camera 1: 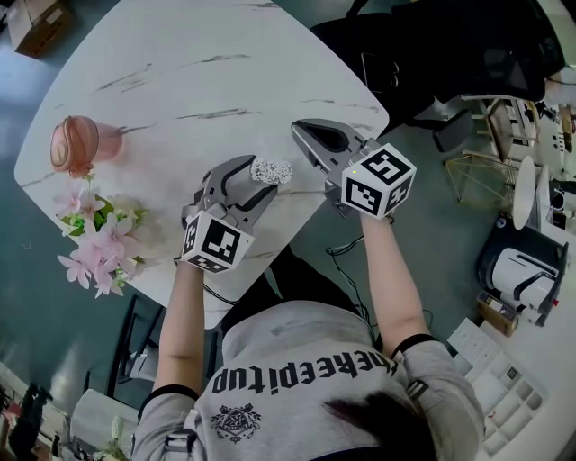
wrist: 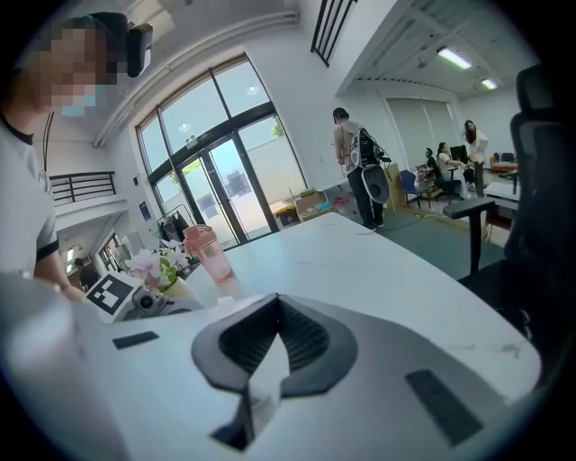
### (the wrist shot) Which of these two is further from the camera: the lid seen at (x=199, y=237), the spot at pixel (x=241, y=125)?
The spot at pixel (x=241, y=125) lies farther out.

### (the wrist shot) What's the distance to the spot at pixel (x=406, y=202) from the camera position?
The camera is 7ft from the spot at pixel (x=406, y=202).

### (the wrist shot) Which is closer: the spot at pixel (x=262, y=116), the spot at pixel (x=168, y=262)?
Closer: the spot at pixel (x=168, y=262)

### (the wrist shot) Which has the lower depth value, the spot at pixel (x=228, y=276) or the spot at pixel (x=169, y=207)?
That's the spot at pixel (x=228, y=276).

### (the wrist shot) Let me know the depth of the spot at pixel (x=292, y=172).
9ft from the camera.

